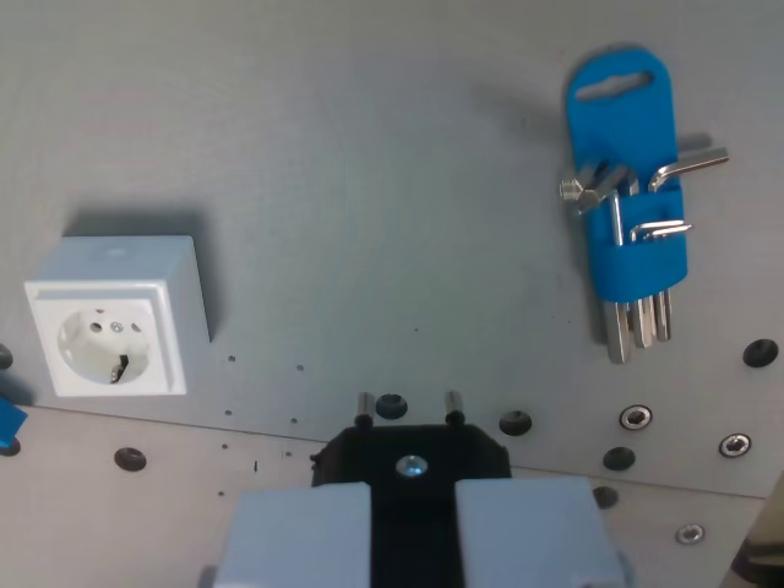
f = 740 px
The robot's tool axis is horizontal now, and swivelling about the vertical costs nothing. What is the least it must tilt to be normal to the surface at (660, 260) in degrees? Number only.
68
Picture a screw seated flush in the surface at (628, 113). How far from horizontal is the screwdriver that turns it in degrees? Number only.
82
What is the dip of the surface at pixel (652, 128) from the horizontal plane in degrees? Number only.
8
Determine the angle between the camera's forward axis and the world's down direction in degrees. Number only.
29
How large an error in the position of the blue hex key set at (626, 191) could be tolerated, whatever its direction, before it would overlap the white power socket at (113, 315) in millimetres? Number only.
167
